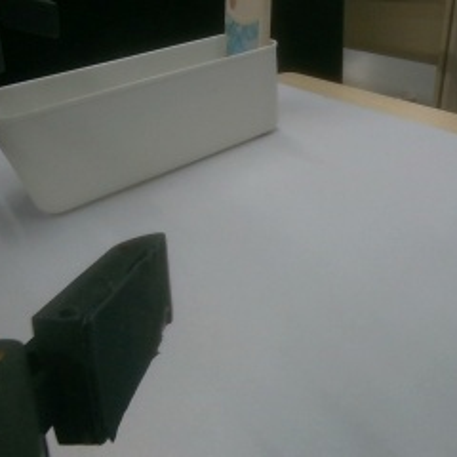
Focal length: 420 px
What depth would a depth sensor at the camera report for the long white bin? Use centimeters.
Answer: Somewhere near 34.9 cm.
How long is the long white bin from one end to the other? Use centimeters.
Answer: Roughly 25.5 cm.
